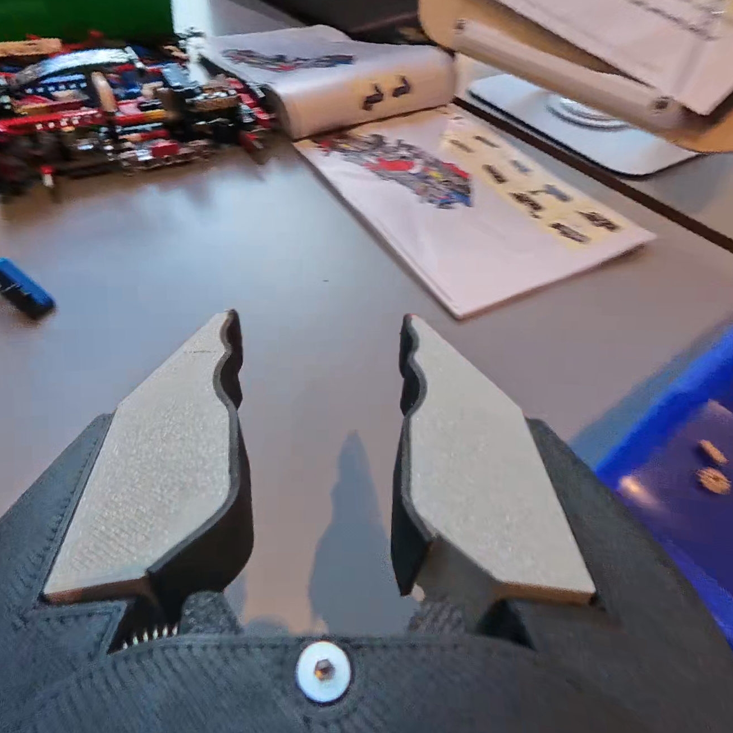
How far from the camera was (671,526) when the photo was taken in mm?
227

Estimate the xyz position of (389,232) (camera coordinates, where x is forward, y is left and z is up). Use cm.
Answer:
(33.6, -1.5, 10.0)

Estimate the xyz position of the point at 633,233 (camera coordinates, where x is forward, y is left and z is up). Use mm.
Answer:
(369, -201, 103)

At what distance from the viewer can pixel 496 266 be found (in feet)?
1.09

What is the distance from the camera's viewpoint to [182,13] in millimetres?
586

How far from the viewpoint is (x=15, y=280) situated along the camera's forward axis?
241 mm

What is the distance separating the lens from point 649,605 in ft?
0.21

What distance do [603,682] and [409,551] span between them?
0.03m

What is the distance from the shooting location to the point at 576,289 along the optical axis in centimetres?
33.1

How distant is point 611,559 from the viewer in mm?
70

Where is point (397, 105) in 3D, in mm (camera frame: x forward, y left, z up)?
(440, -26, 254)

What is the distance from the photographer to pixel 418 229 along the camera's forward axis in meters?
0.34

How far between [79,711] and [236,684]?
1.6cm

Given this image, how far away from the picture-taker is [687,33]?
0.36 m
